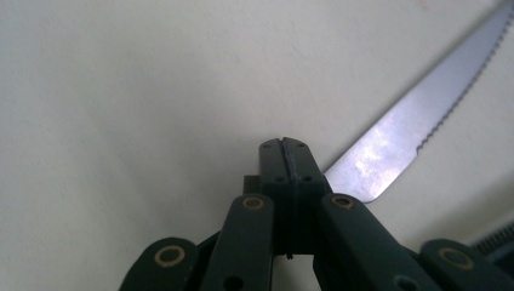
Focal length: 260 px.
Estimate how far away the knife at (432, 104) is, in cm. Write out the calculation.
True size ≈ 1.8 cm
Edge pixels: (414, 86), (445, 117)
Apparent size = √((445 - 414)² + (117 - 86)²) = 44 px
Depth = focal length · true size / apparent size = 260 · 1.8 / 44 = 10.6 cm
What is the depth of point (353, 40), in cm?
11.2
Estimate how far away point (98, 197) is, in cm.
12.1
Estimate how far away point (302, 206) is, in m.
0.077
